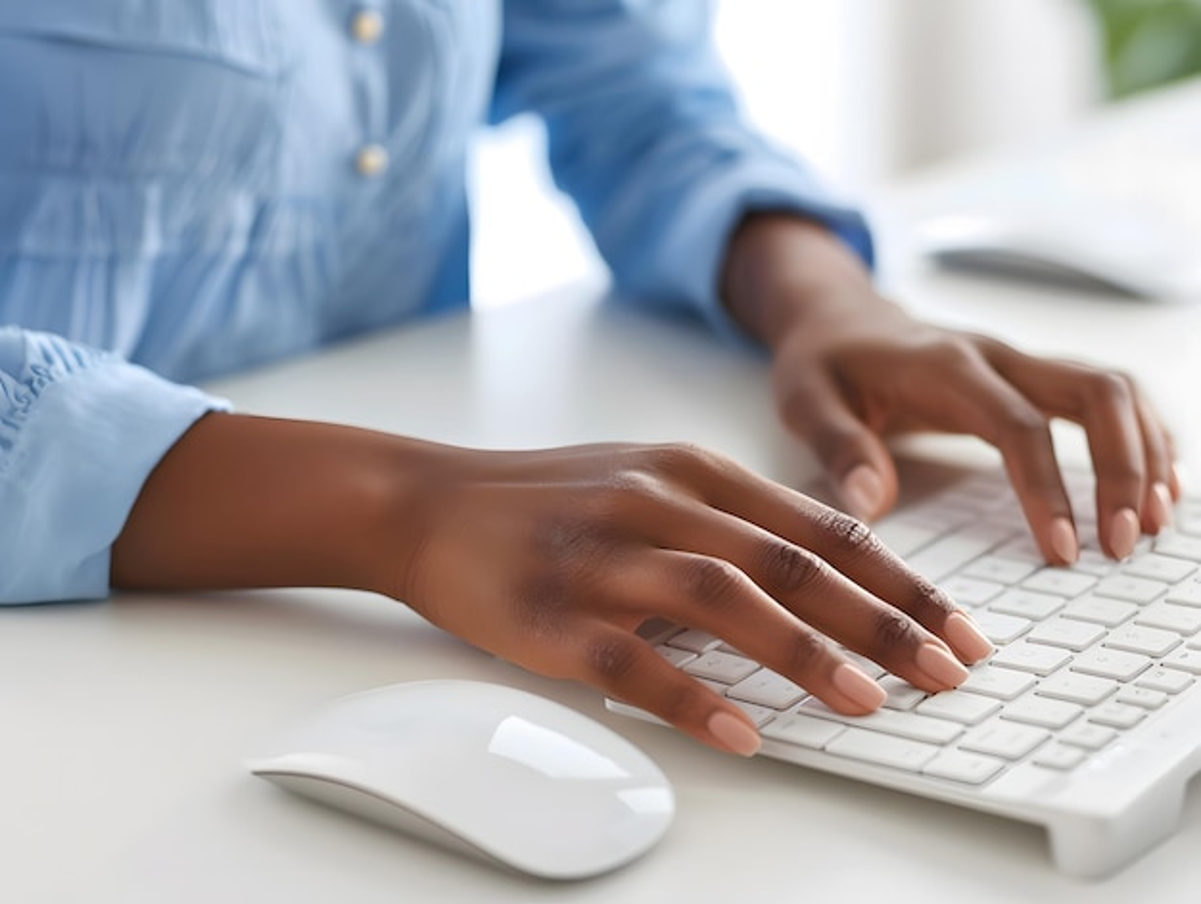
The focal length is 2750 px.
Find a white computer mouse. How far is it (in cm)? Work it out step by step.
Location: (478, 776)
Endpoints: (275, 737), (674, 810)
Apparent span = √((674 - 275)² + (810 - 737)²) = 406 px
Actual span ≈ 10.0 cm
Distance from the camera = focal length · actual span / apparent span = 2750 · 10.0 / 406 = 67.7 cm
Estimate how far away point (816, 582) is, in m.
0.74
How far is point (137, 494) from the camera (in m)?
0.82
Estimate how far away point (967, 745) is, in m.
0.70
